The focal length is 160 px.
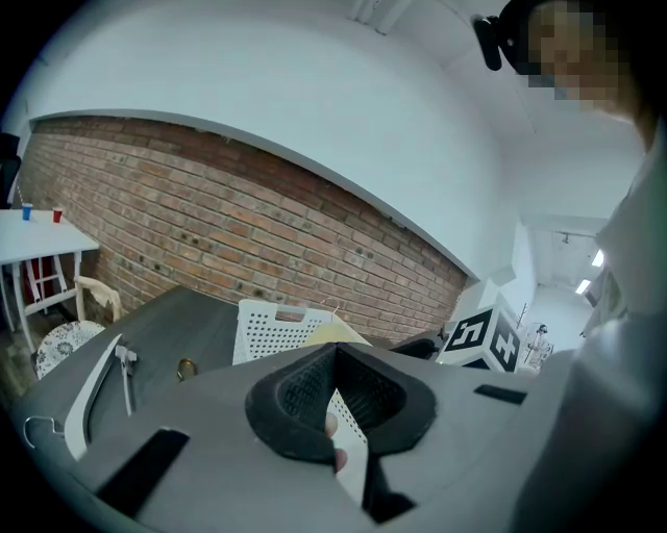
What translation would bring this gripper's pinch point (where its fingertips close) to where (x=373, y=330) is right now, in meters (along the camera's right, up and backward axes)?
(0.232, -0.348, -0.807)

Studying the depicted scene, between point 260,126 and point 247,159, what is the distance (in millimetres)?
166

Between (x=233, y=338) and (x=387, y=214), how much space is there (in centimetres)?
88.6

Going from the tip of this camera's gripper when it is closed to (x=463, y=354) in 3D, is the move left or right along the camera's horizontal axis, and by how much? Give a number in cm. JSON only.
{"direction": "right", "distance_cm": 11.4}

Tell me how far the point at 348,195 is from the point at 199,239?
27.88 inches

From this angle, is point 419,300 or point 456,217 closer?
point 456,217

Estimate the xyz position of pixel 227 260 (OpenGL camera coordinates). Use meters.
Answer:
(-0.461, 0.021, -0.602)

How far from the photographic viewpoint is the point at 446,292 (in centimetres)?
111.1

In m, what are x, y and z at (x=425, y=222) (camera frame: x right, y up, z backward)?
(0.473, 0.227, -0.739)

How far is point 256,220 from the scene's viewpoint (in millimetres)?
616

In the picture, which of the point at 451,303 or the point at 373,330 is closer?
the point at 373,330

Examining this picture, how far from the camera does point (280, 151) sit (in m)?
0.519

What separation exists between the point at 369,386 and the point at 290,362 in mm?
45

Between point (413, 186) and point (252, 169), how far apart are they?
2.444ft

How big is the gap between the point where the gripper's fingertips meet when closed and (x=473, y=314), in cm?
16.2

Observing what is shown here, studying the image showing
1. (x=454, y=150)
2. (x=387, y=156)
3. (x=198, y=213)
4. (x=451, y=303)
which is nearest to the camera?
(x=198, y=213)

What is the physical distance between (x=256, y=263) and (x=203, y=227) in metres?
0.284

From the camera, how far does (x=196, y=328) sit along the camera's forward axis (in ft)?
1.250

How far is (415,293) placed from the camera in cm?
98.2

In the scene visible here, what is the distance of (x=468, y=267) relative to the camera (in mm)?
951

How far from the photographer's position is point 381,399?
62 millimetres

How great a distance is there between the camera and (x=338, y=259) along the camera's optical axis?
766mm

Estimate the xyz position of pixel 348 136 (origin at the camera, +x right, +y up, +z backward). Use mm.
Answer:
(57, 534, -543)

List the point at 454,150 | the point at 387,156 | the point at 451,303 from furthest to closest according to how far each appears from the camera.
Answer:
the point at 451,303 > the point at 454,150 > the point at 387,156

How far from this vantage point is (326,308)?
31.04 inches

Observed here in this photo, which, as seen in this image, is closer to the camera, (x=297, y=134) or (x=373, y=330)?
(x=297, y=134)

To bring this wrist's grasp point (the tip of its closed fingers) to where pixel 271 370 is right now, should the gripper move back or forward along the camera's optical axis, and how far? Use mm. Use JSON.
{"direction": "back", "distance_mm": 43}
